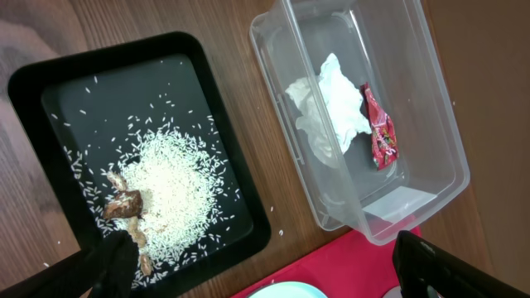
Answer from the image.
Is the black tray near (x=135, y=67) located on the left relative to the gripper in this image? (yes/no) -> yes
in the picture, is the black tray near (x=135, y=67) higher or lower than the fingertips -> higher
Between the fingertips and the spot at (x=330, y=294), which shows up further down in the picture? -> the spot at (x=330, y=294)
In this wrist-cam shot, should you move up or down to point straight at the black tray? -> up
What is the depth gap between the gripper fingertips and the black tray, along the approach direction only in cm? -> 25.6 cm
